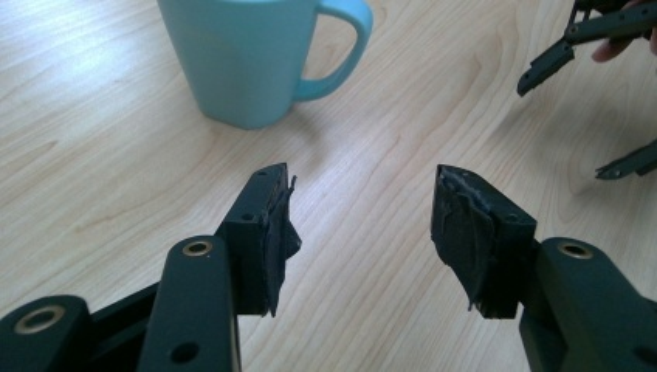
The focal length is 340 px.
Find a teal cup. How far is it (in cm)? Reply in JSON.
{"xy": [240, 39], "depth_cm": 16.3}
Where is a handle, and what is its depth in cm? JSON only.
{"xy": [315, 92], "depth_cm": 21.9}
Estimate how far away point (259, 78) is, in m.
0.190
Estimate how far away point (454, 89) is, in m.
0.288
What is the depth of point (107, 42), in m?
0.245
